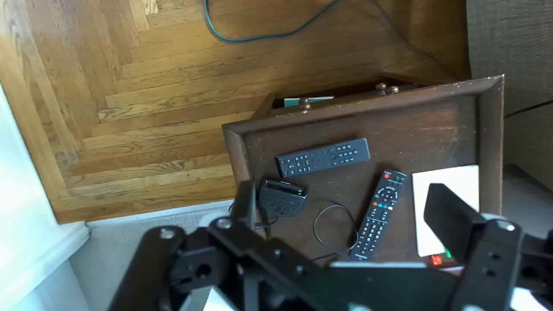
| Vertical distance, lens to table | 61 centimeters |
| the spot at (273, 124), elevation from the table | 2 centimeters |
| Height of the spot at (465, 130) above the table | 0 centimeters |
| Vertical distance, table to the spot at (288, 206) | 4 centimeters |
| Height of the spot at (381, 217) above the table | 3 centimeters |
